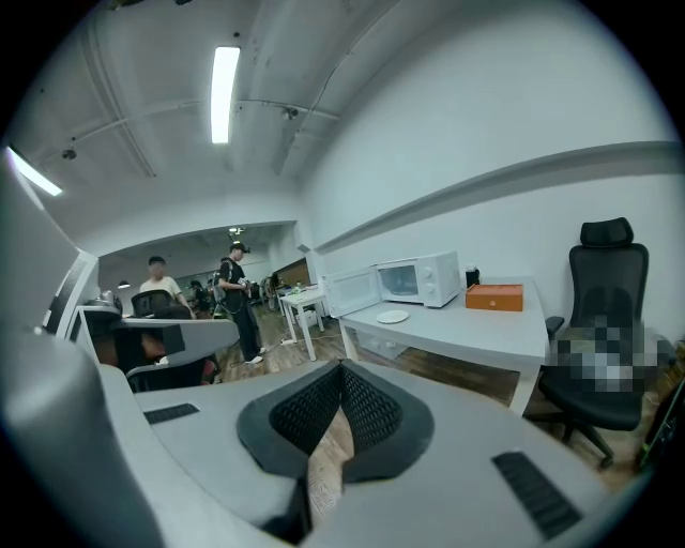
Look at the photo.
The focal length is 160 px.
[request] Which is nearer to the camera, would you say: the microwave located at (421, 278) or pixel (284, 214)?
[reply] microwave located at (421, 278)
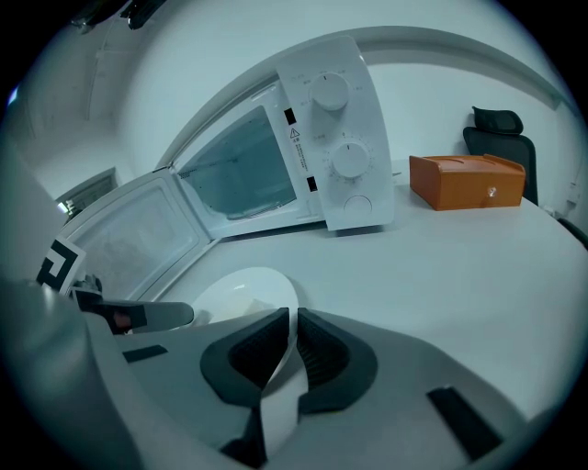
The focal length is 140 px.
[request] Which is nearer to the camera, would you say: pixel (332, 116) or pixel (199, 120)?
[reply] pixel (332, 116)
